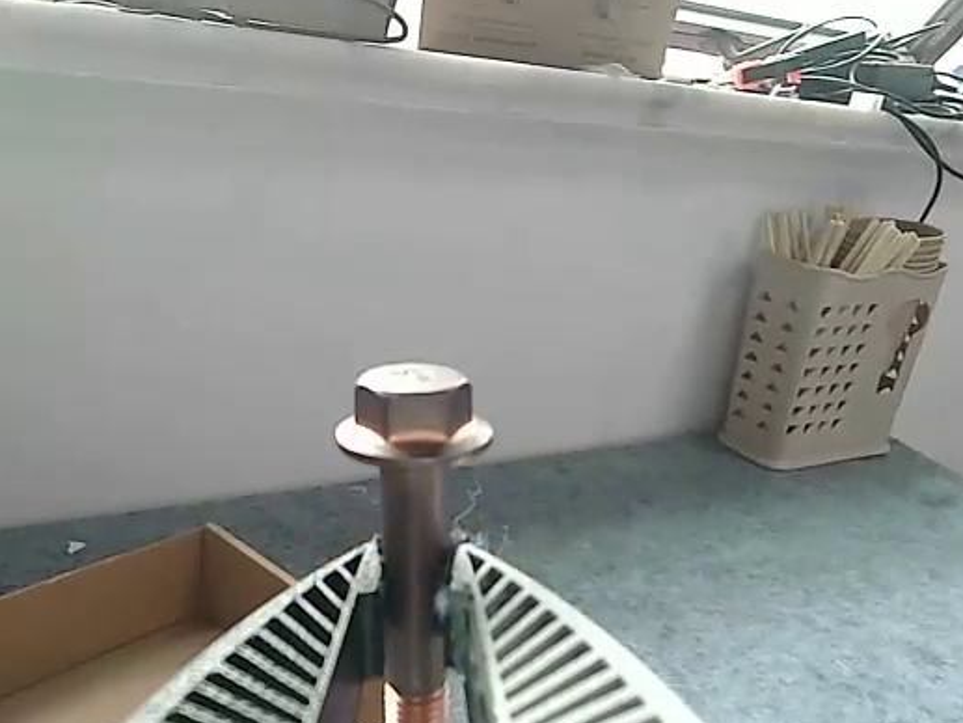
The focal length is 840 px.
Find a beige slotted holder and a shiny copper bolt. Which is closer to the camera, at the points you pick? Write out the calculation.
Beige slotted holder: at (829, 338), depth ~ 61.9 cm
Shiny copper bolt: at (412, 425), depth ~ 10.9 cm
Comparison: 10.9 < 61.9
Closer: shiny copper bolt
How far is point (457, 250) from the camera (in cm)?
53.0
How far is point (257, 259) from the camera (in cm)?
47.6
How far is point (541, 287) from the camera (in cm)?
57.1
